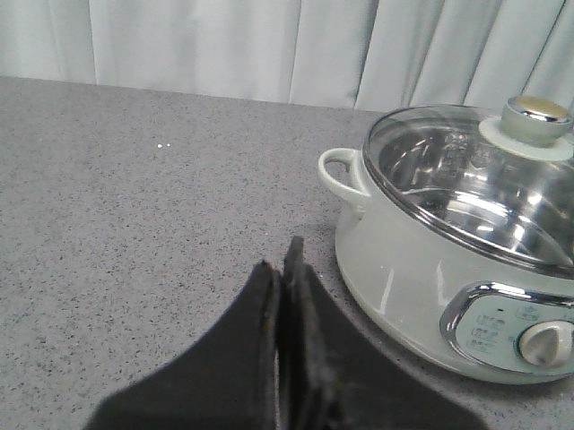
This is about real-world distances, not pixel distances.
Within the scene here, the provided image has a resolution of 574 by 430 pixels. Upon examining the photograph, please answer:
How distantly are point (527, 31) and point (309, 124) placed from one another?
1.222 feet

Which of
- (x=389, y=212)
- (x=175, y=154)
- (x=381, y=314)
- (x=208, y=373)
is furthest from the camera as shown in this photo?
(x=175, y=154)

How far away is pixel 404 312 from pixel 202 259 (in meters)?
0.20

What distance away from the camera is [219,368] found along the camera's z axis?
0.222 feet

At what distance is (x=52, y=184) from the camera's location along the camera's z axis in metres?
0.50

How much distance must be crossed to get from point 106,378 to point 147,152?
32.4cm

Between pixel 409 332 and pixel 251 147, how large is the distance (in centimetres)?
36.6

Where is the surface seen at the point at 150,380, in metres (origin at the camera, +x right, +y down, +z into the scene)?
(-0.019, 0.026, 0.062)

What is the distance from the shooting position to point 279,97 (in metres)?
0.76

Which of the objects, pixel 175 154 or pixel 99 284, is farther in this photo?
pixel 175 154

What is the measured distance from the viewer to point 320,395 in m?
0.06

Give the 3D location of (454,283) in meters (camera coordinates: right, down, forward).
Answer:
(0.111, 0.059, 0.295)

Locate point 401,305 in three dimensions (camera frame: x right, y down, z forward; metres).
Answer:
(0.085, 0.083, 0.331)

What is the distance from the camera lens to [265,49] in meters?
0.71

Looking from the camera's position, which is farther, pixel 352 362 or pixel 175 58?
pixel 175 58

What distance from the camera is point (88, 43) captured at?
27.17 inches

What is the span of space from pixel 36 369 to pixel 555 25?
2.663 feet

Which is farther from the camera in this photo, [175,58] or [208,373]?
[175,58]

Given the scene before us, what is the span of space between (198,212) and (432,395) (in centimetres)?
44.3

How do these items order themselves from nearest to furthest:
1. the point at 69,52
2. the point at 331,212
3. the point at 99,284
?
the point at 99,284, the point at 331,212, the point at 69,52

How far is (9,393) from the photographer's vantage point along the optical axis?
0.30 meters

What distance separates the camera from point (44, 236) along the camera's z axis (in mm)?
432

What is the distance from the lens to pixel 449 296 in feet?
0.98
